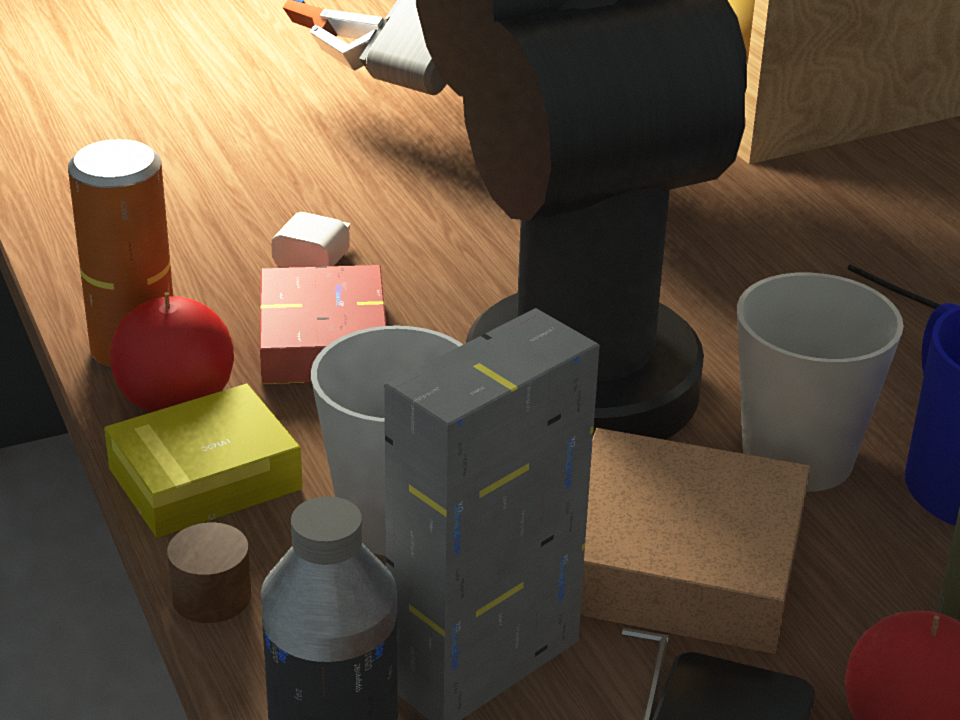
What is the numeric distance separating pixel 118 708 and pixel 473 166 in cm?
70.0

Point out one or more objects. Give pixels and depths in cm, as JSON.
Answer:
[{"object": "charger", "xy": [310, 242], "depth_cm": 116.5}, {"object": "cup", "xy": [806, 390], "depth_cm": 95.0}]

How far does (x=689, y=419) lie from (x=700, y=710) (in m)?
0.239

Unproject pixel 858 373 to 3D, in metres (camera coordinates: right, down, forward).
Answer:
(0.200, 0.007, 0.944)

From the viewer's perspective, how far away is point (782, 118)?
4.307ft

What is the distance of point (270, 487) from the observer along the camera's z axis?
97.8cm

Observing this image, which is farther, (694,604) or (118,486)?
(118,486)

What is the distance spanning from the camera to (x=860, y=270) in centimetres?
119.2

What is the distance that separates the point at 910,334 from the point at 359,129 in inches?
17.89

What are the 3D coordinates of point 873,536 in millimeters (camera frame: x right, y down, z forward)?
(214, 96, 969)

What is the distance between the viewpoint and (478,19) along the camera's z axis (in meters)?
0.948

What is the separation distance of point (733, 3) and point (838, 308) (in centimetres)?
47.5

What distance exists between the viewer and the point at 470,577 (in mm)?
802

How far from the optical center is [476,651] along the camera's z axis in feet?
2.730

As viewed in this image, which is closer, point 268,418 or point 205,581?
point 205,581

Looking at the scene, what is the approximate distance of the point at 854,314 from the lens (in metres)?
1.006

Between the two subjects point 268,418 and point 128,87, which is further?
point 128,87

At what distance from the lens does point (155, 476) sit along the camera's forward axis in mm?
950
